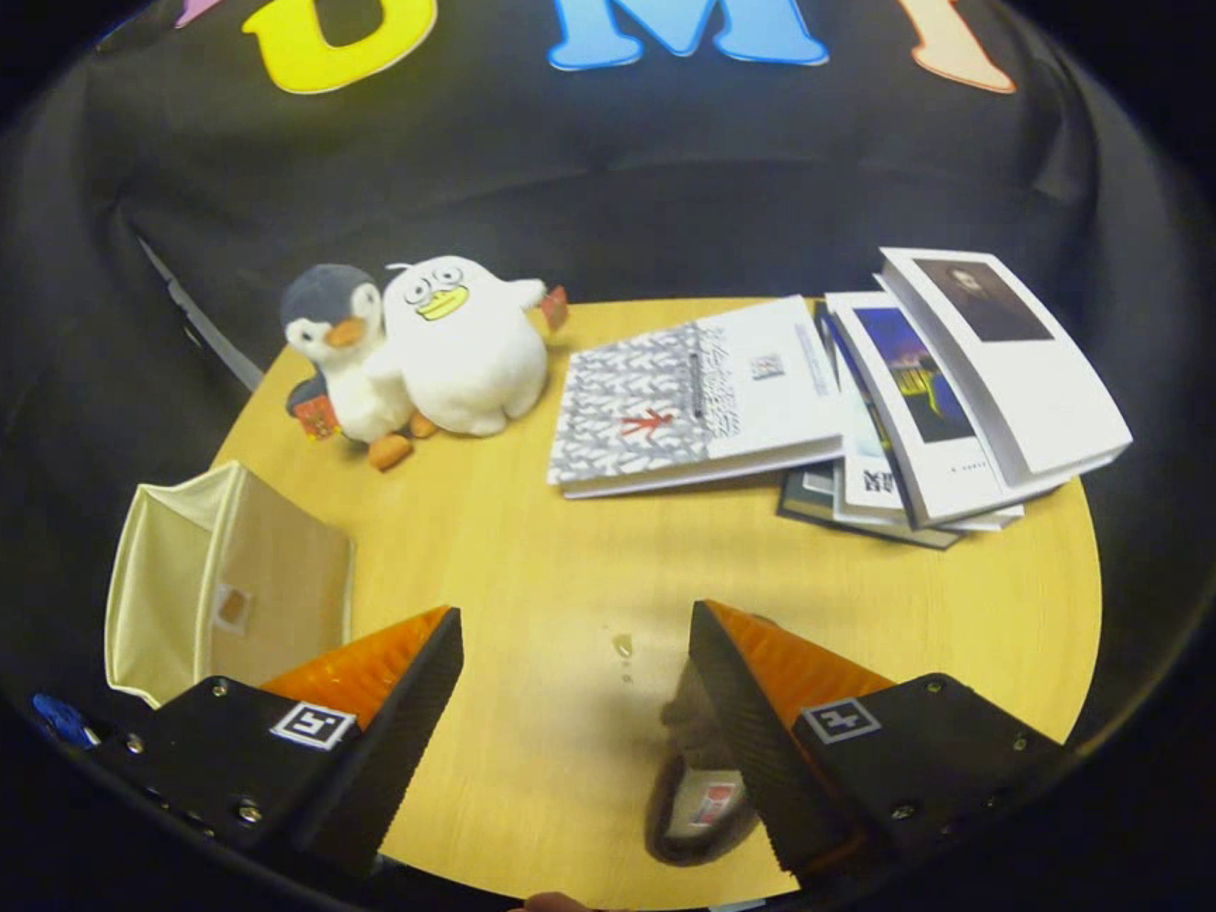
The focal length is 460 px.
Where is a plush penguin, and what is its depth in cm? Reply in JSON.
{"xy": [467, 346], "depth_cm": 40.9}
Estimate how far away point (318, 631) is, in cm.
33.5
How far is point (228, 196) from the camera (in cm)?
52.8
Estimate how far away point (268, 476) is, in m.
0.542
